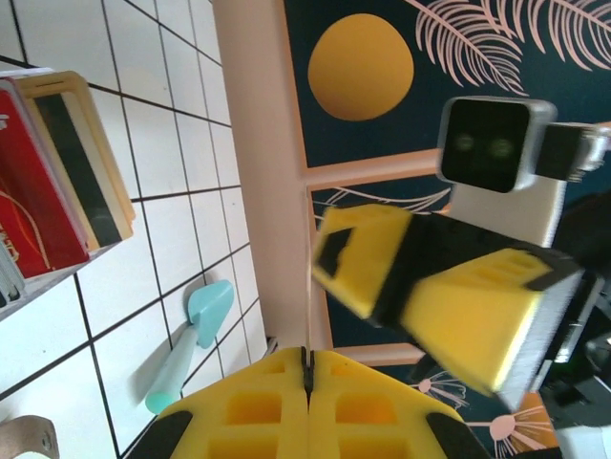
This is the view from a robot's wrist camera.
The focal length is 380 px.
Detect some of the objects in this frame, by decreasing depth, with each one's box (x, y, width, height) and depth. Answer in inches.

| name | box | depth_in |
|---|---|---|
| light blue spatula | [145, 280, 90, 134] | 17.6 |
| beige plastic case | [17, 72, 118, 178] | 7.6 |

